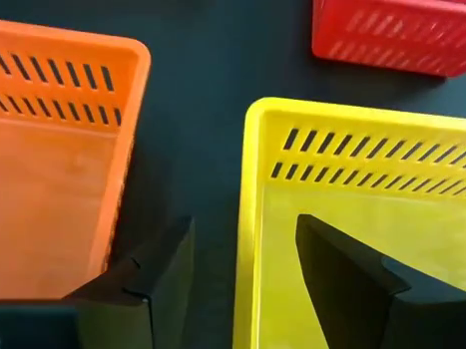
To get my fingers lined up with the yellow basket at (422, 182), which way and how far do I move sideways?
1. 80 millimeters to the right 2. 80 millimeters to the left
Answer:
1
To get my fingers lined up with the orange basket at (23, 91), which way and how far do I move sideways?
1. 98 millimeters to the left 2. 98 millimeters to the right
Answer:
1
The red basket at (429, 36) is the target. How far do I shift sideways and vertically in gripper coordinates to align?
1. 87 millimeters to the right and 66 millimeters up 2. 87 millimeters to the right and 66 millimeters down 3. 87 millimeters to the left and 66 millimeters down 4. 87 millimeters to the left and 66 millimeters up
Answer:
1
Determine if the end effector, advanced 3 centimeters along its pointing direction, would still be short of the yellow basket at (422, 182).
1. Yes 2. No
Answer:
1
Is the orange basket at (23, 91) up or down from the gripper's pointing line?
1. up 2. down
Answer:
1
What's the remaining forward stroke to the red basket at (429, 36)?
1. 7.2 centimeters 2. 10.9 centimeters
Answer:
1
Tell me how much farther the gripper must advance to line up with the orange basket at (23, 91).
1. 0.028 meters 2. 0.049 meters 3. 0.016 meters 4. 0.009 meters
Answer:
2
